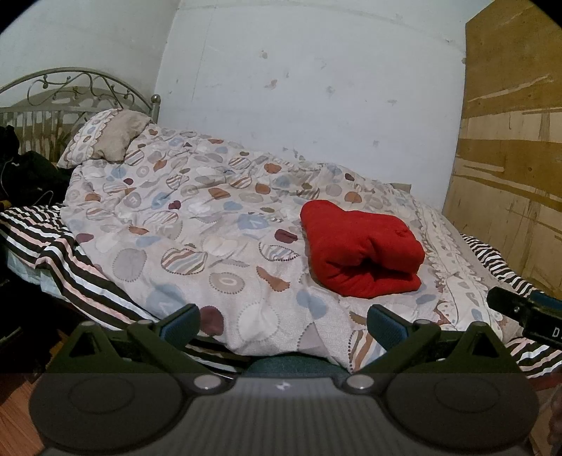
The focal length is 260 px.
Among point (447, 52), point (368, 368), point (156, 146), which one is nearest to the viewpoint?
point (368, 368)

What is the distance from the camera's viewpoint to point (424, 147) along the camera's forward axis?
153.8cm

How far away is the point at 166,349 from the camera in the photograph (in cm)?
7.6

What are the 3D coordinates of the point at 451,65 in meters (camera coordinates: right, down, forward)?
(1.230, -1.309, 1.268)

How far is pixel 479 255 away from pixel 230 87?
181.3 cm

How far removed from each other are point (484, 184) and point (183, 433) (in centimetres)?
162.5

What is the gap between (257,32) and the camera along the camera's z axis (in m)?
1.430

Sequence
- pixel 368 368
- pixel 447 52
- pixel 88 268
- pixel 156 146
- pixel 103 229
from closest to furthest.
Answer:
pixel 368 368 → pixel 88 268 → pixel 103 229 → pixel 156 146 → pixel 447 52

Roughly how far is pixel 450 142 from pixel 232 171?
1.582 m

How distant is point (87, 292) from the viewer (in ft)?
1.156

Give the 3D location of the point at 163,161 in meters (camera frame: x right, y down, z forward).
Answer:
(-0.411, -0.278, 0.788)

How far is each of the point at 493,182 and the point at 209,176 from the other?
137.5cm

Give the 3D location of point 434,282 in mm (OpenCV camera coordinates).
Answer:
(275, 71, 417)

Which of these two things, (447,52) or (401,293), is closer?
(401,293)

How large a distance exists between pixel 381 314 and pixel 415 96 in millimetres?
1886

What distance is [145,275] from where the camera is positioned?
0.358 m

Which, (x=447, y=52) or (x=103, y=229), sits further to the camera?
(x=447, y=52)

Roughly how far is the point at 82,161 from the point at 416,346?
1.046m

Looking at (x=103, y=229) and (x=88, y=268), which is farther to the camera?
(x=103, y=229)

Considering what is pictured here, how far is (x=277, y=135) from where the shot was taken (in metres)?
1.688

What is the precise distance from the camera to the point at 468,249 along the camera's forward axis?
693mm

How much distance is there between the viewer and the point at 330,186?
86.3 cm

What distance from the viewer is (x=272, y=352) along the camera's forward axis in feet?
0.920
